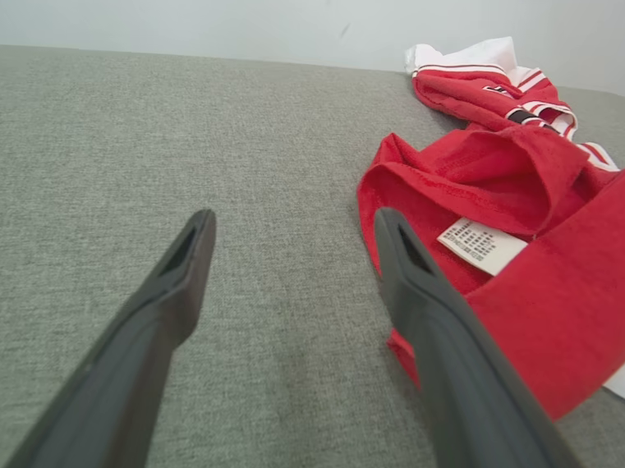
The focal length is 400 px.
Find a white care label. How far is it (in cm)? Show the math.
Location: (484, 245)
Endpoints: (449, 228), (511, 259)
Apparent size = √((511 - 449)² + (259 - 228)²) = 69 px
True size ≈ 3.0 cm
Depth = focal length · true size / apparent size = 400 · 3.0 / 69 = 17.4 cm
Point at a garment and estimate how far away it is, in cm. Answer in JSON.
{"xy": [572, 307], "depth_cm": 16.4}
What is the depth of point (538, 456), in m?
0.05
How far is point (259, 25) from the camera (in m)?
0.55
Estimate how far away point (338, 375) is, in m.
0.15
